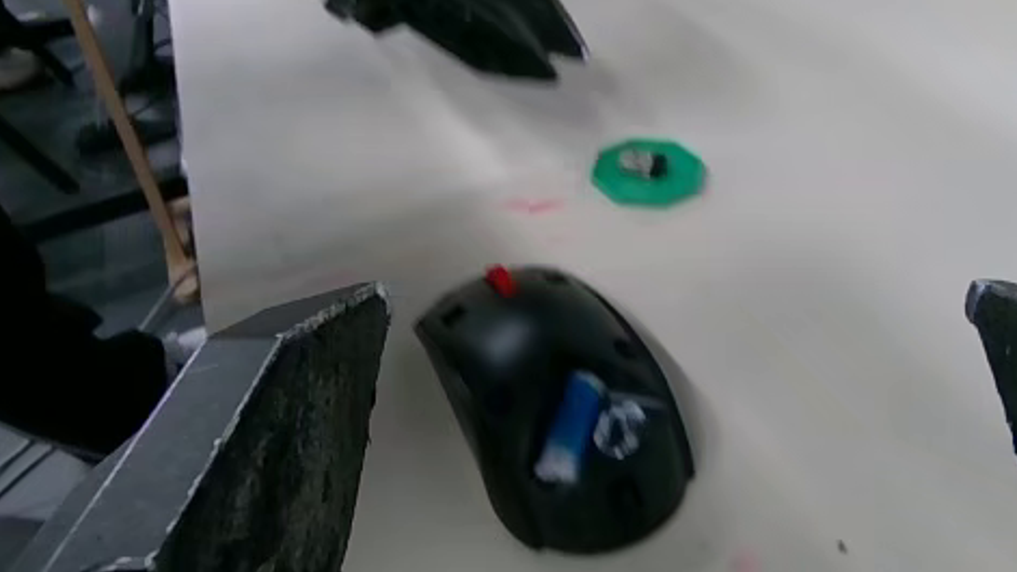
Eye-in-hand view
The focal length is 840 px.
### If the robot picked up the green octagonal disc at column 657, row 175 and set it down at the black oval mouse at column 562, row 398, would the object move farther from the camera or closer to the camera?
Closer.

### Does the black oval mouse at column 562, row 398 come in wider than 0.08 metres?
No.

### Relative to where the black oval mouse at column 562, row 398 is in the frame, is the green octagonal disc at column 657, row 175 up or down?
Up.

